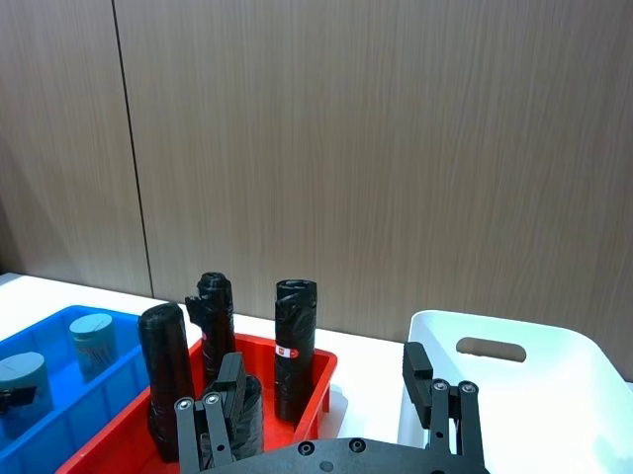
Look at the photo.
Quick one: depth of the surface at <202, 23>?
[1] 97.5 cm
[2] 32.4 cm
[3] 18.7 cm
[4] 56.2 cm
4
Quick one: depth of the surface at <315, 418>?
[1] 19.2 cm
[2] 4.4 cm
[3] 9.2 cm
[4] 40.2 cm
4
Quick one: depth of the surface at <190, 310>?
[1] 63.7 cm
[2] 44.7 cm
2
Quick one: depth of the surface at <28, 29>?
[1] 38.8 cm
[2] 64.4 cm
[3] 23.4 cm
[4] 14.1 cm
2
Quick one: depth of the surface at <241, 46>?
[1] 31.0 cm
[2] 55.5 cm
2
